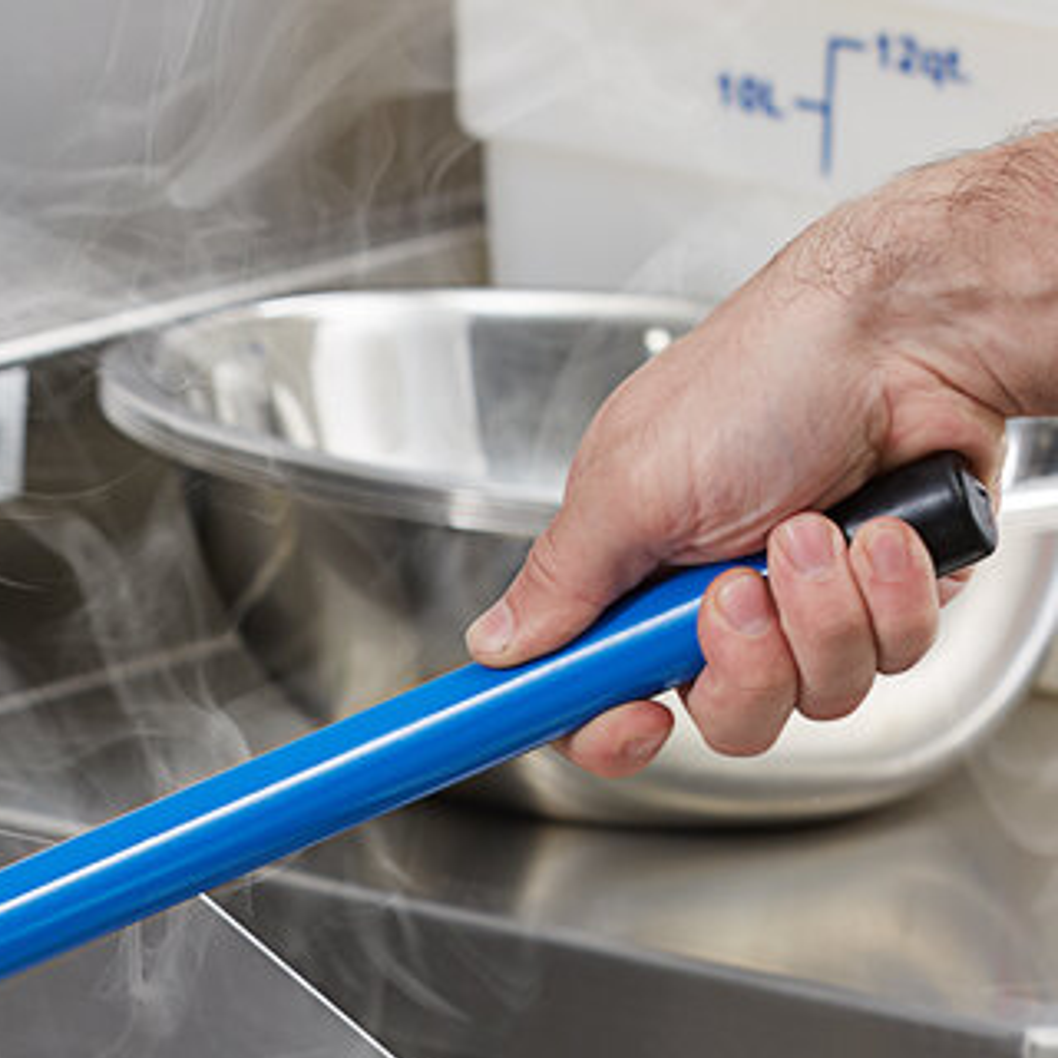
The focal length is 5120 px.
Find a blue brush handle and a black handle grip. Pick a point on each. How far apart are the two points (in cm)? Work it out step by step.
Blue brush handle: pixel (226, 824), depth ≈ 118.9 cm
Black handle grip: pixel (927, 507), depth ≈ 122.9 cm
Difference in the image plane ≈ 18.7 cm
Depth difference = 122.9 − 118.9 = 4.0 cm
Straight-line distance = √(difference in the image plane² + depth difference²) = √(18.7² + 4.0²) = 19.1 cm
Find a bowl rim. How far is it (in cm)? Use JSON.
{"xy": [338, 474], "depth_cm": 161.7}
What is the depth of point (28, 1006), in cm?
134.9
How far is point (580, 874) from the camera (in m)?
1.639
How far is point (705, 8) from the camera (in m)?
1.896
